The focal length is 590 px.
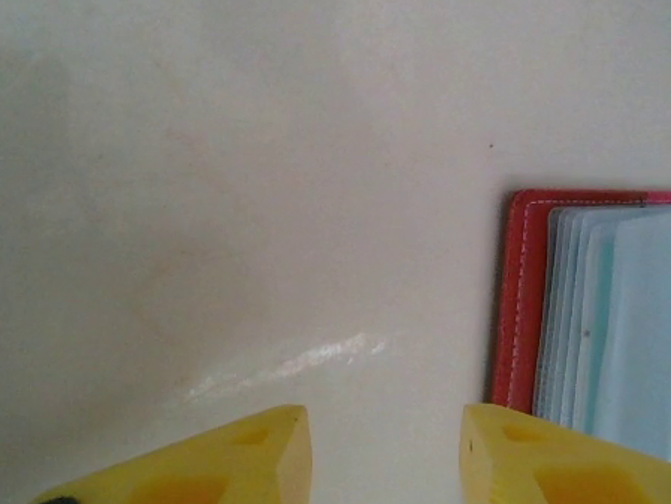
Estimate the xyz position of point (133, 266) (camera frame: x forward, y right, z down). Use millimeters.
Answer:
(101, -33, 2)

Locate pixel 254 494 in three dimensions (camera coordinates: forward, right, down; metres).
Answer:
(0.067, -0.009, 0.027)

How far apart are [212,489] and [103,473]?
13 millimetres

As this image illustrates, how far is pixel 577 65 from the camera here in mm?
148

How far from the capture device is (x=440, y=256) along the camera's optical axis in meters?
0.135

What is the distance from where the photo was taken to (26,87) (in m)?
0.087

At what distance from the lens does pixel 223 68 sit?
101 millimetres

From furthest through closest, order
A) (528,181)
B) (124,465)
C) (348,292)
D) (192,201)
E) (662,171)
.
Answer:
(662,171)
(528,181)
(348,292)
(192,201)
(124,465)

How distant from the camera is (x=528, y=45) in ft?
0.451

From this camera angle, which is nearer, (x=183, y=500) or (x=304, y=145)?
(x=183, y=500)

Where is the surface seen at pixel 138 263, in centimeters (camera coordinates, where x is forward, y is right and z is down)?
(10.1, -3.3, 0.2)

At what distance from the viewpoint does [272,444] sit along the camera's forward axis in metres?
0.079

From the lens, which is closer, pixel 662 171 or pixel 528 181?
pixel 528 181

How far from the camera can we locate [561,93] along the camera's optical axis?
14.6 centimetres

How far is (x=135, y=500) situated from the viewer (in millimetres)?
69

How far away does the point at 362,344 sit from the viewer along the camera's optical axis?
0.421ft

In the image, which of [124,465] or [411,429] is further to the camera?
[411,429]

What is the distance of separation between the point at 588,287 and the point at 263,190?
8.3 cm

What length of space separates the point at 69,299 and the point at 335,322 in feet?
0.166

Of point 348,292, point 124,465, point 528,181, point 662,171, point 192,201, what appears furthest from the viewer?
point 662,171

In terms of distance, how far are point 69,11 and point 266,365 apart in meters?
0.070

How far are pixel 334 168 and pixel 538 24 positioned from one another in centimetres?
6.7

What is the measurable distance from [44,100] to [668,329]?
6.54 inches
